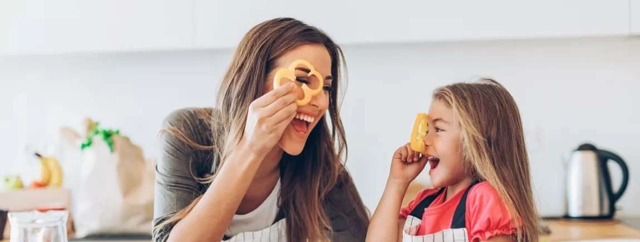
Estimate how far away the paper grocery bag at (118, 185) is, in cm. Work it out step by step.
Opposite edges: (113, 135), (113, 233)
Physical size ≈ 31.6 cm
Size in the image = 233 − 135 = 98 px
Focal length ≈ 630 px
Depth = focal length × physical size ÷ size in the image = 630 × 31.6 ÷ 98 = 203.1 cm
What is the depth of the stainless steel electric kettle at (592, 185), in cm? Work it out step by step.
Opposite edges: (590, 143), (590, 219)
Physical size ≈ 24.4 cm
Size in the image = 219 − 143 = 76 px
Depth = focal length × physical size ÷ size in the image = 630 × 24.4 ÷ 76 = 202.3 cm
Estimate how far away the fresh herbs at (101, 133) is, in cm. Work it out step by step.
Opposite edges: (83, 139), (113, 151)
Physical size ≈ 10.7 cm
Size in the image = √((113 − 83)² + (151 − 139)²) = 32 px
Depth = focal length × physical size ÷ size in the image = 630 × 10.7 ÷ 32 = 210.7 cm
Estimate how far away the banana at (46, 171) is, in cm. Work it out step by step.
Opposite edges: (45, 158), (45, 186)
Physical size ≈ 10.0 cm
Size in the image = 186 − 158 = 28 px
Depth = focal length × physical size ÷ size in the image = 630 × 10.0 ÷ 28 = 225.0 cm
